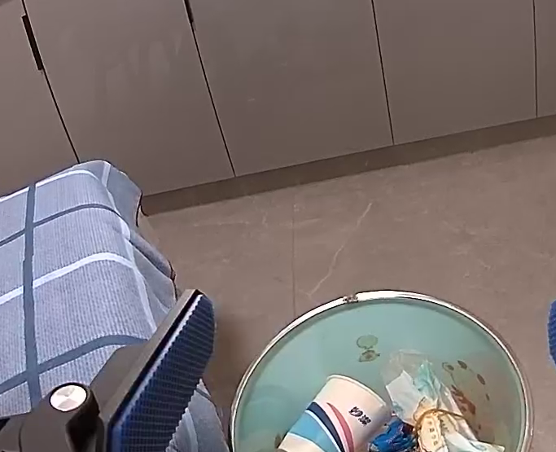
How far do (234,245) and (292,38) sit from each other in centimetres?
51.8

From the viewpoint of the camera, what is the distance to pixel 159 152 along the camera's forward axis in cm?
131.2

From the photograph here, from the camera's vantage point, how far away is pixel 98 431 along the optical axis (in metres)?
0.080

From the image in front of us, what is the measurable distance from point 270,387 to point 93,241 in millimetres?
196

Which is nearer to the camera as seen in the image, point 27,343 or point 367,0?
point 27,343

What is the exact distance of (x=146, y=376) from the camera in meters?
0.092

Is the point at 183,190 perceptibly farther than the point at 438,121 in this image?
Yes

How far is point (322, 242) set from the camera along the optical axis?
1.174 metres

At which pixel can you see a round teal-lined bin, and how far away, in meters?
(297,364), 0.427 meters

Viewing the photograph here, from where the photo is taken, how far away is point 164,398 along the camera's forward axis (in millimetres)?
95

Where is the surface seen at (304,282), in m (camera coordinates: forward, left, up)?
(1.081, -0.056, -0.121)

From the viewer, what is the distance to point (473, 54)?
1.124m

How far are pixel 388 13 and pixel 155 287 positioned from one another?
3.007ft

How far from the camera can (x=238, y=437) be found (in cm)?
35.6

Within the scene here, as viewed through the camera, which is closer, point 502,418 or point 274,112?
point 502,418

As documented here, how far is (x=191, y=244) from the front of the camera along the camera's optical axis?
1.301m

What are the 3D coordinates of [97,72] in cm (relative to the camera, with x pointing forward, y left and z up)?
(118.2, 47.3, 37.1)

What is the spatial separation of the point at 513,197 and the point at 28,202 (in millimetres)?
1029
